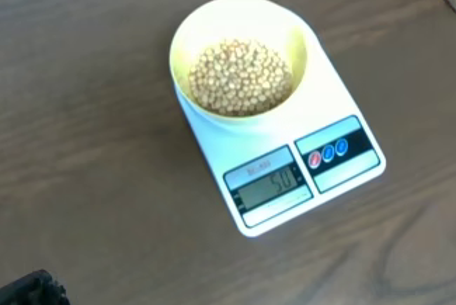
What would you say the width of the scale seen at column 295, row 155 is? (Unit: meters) About 0.150 meters, judging by the image.
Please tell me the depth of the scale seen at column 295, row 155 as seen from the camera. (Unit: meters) Roughly 0.424 meters from the viewpoint.
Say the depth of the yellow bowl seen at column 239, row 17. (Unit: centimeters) I'd say 41.6 centimeters.
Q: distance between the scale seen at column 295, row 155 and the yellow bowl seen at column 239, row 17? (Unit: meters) 0.136 meters or so.
